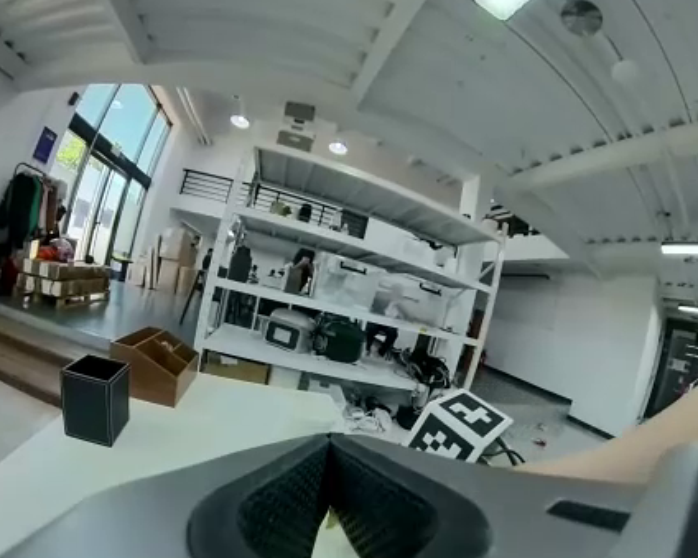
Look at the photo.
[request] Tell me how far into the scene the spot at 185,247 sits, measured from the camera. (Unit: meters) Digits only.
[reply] 4.752
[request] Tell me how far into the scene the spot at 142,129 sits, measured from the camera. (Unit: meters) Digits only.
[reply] 3.988
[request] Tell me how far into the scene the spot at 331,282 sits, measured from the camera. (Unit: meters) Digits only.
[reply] 1.497
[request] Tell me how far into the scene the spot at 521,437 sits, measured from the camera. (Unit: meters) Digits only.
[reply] 2.364
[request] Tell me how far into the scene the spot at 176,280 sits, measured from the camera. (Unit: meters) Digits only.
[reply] 4.488
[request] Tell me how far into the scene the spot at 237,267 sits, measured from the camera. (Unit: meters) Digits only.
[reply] 1.392
